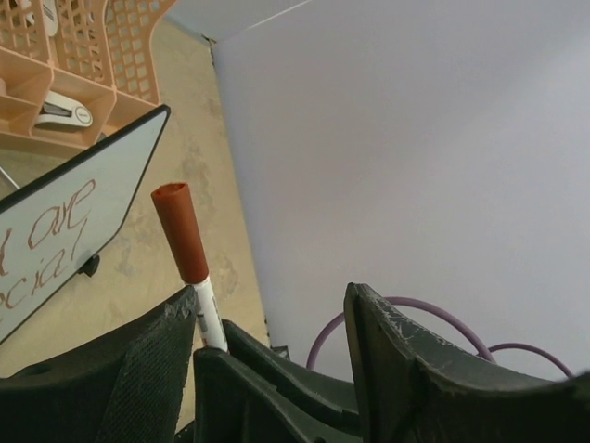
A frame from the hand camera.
Which is farther away in this picture, pixel (x=529, y=261) or the whiteboard near (x=114, y=175)? pixel (x=529, y=261)
Which is farther away in this picture, pixel (x=92, y=55) or pixel (x=442, y=84)? pixel (x=442, y=84)
Which is farther away in this picture, pixel (x=273, y=221) or pixel (x=477, y=49)? pixel (x=273, y=221)
Which is farther away in this picture, pixel (x=221, y=171) or pixel (x=2, y=160)? pixel (x=221, y=171)
